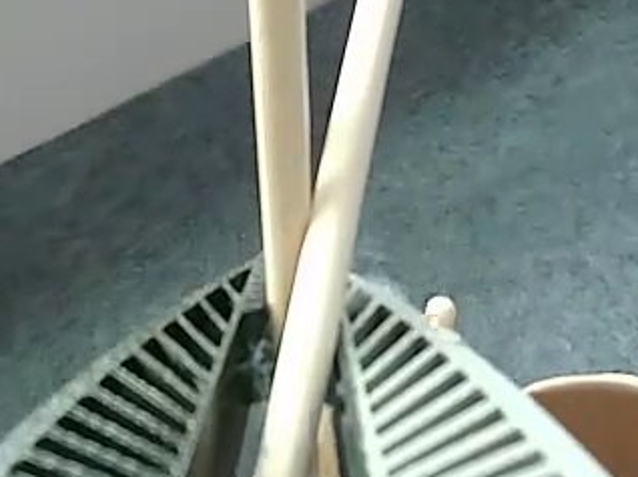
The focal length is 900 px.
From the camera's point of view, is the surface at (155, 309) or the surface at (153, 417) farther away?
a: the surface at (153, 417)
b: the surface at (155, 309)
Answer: b
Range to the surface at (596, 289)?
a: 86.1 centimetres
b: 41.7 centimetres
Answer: b
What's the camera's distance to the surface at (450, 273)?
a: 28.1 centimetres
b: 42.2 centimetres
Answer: b
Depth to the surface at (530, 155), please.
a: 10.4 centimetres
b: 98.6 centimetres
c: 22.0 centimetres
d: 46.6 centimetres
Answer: d
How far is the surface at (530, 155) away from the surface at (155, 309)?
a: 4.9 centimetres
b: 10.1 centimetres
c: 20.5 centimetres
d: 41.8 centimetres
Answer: c
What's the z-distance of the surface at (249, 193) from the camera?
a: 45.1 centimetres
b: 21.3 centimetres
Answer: a
